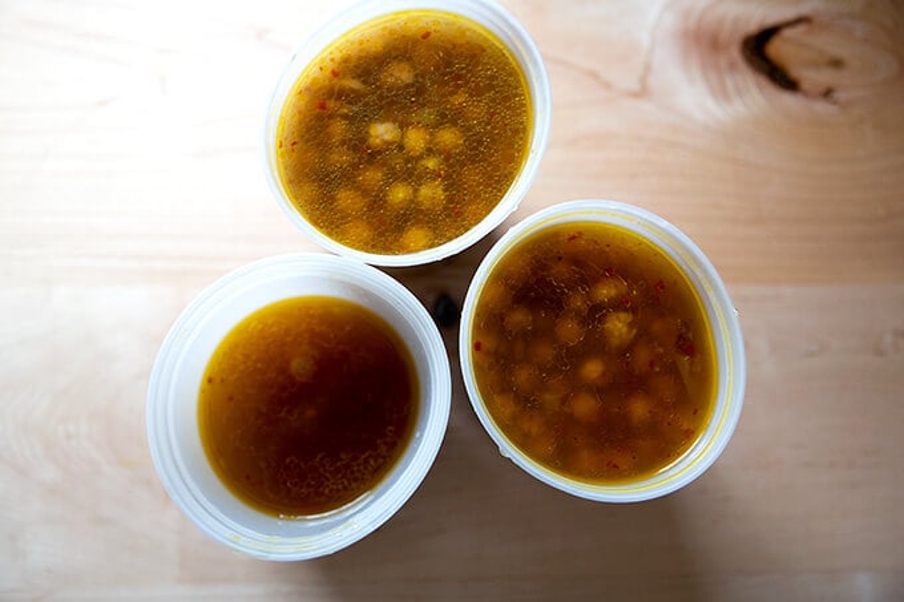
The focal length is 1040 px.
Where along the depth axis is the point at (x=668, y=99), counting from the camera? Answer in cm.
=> Approx. 44.3 cm.
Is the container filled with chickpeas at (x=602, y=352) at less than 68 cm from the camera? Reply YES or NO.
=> YES.
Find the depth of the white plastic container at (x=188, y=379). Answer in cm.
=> Approx. 40.7 cm.
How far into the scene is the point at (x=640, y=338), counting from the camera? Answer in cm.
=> Approx. 39.8 cm.
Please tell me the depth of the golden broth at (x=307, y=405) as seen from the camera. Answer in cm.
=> Approx. 41.9 cm.
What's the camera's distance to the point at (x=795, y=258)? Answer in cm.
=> Approx. 43.8 cm.
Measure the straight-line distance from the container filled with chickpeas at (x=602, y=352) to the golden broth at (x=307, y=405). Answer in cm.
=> Approx. 12.0 cm.
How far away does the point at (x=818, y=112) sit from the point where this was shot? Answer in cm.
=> Approx. 44.8 cm.
